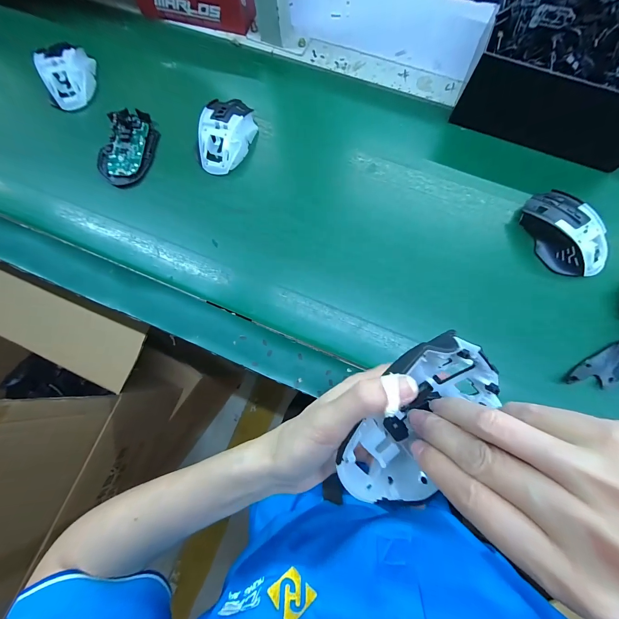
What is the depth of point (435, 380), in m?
0.15
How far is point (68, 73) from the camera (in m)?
0.38
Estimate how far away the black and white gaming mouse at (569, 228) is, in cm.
33.6
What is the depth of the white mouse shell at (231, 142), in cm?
37.6
